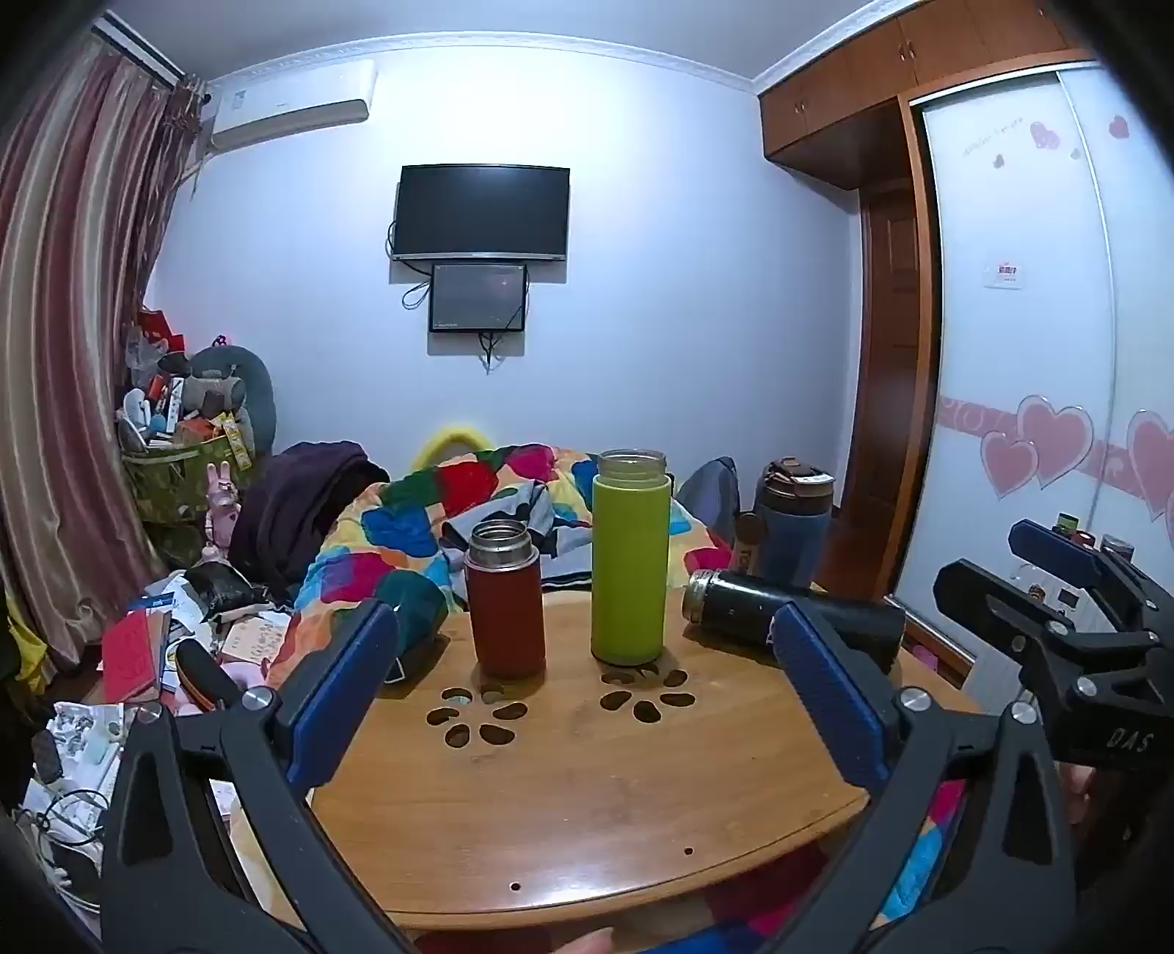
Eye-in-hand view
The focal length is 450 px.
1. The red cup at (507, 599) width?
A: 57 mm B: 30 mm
A: 57 mm
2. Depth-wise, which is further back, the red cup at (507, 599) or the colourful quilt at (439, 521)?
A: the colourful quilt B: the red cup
A: the colourful quilt
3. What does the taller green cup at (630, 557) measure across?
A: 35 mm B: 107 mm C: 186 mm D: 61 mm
D: 61 mm
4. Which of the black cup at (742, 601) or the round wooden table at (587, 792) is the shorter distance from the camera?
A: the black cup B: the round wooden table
B: the round wooden table
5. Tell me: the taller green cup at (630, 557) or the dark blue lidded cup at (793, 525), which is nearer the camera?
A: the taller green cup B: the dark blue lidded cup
A: the taller green cup
